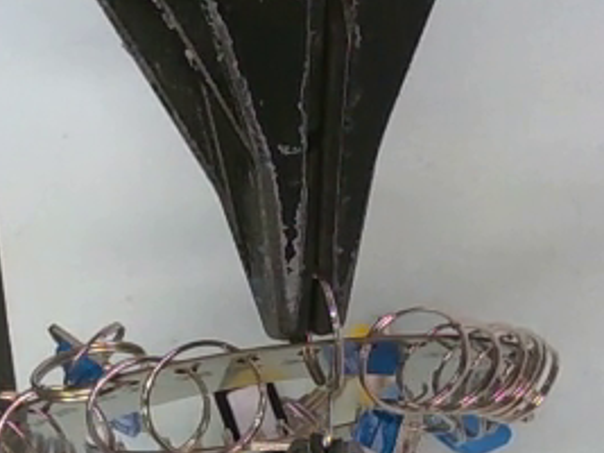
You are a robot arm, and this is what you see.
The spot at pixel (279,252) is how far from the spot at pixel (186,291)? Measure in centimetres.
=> 18.6 centimetres
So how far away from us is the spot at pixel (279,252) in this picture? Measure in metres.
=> 0.155 metres
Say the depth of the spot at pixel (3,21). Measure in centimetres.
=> 37.2 centimetres
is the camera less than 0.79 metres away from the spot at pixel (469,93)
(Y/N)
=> Y
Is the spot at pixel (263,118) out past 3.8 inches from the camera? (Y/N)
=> Y
